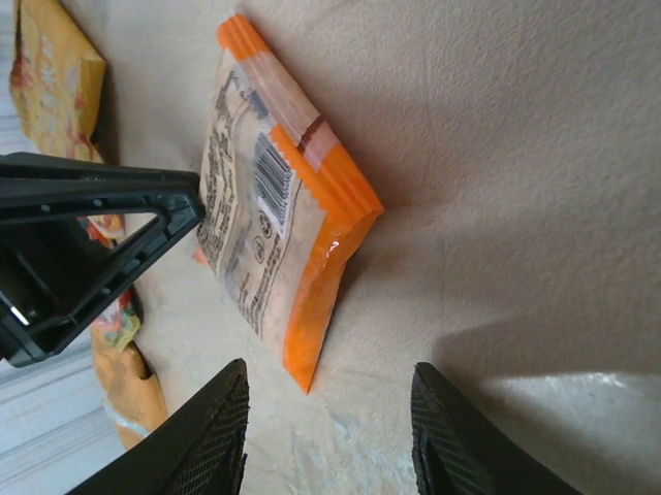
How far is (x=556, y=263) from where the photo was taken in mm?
67

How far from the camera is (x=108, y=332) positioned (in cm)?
38.2

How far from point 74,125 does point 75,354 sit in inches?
22.77

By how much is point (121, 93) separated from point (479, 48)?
20.8 centimetres

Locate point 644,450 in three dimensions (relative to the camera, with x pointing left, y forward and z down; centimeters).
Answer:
(-5.1, 6.5, 3.3)

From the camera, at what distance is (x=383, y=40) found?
8.1cm

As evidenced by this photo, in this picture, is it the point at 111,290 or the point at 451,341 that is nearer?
the point at 451,341

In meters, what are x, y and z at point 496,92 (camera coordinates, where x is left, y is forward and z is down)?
(-0.028, 0.067, -0.025)

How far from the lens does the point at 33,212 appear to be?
0.126 metres

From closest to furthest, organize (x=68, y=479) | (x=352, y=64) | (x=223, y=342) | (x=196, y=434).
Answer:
(x=196, y=434) → (x=352, y=64) → (x=223, y=342) → (x=68, y=479)

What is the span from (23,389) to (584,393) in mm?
808

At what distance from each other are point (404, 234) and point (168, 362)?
0.910ft

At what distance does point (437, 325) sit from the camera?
0.300 ft

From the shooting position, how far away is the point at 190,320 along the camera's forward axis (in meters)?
0.237

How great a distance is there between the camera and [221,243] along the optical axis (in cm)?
14.1

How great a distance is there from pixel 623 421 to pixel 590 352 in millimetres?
12

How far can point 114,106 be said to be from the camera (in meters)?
0.233

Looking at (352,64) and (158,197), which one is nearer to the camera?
(352,64)

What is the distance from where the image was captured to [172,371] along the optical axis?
0.312 meters

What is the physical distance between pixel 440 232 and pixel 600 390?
0.039m

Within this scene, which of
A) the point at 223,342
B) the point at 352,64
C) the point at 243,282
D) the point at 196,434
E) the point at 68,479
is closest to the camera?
the point at 196,434

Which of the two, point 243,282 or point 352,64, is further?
point 243,282

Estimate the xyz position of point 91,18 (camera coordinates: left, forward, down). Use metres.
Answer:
(0.129, 0.220, -0.124)
